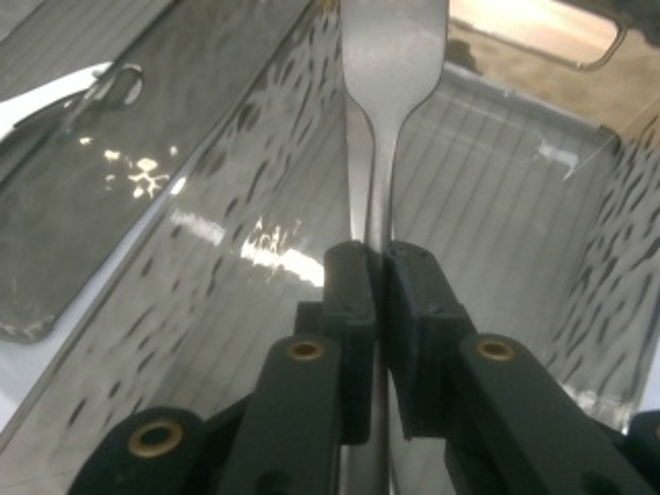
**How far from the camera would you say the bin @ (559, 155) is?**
roughly 23.4 centimeters

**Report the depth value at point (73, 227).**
roughly 19.1 centimeters

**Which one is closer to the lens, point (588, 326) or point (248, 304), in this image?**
point (588, 326)

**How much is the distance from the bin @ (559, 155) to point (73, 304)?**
roughly 25.8 centimeters

